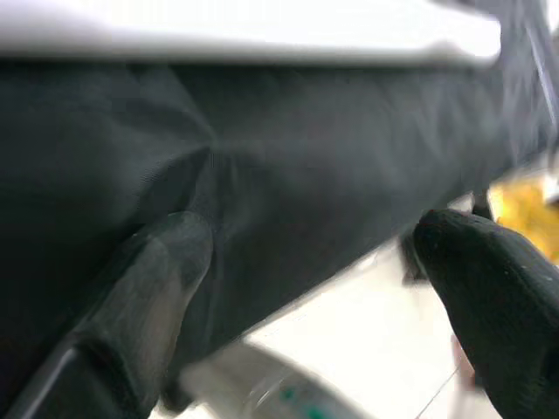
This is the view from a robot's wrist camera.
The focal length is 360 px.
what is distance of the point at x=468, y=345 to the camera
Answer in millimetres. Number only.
76

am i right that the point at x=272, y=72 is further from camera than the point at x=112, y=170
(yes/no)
yes

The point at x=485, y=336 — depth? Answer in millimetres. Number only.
70

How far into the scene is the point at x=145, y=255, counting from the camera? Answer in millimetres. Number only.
69

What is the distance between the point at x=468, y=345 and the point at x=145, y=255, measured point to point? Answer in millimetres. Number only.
70

